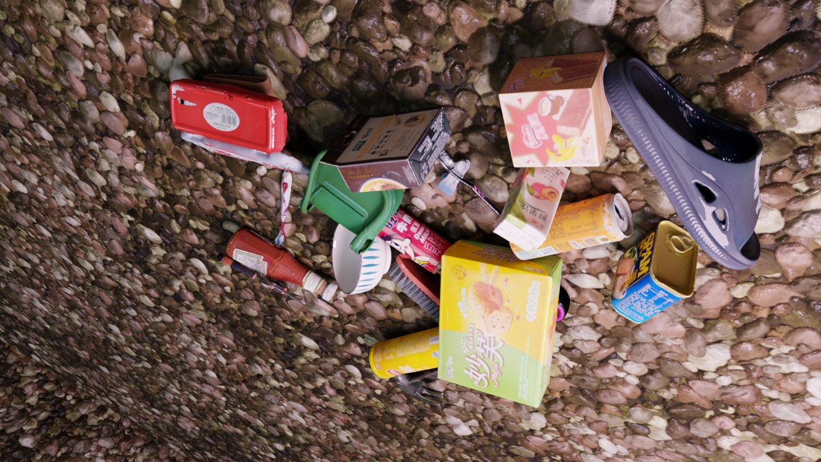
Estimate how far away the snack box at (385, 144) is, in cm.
72.8
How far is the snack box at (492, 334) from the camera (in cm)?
84.2
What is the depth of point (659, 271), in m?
0.678
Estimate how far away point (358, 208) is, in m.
0.776
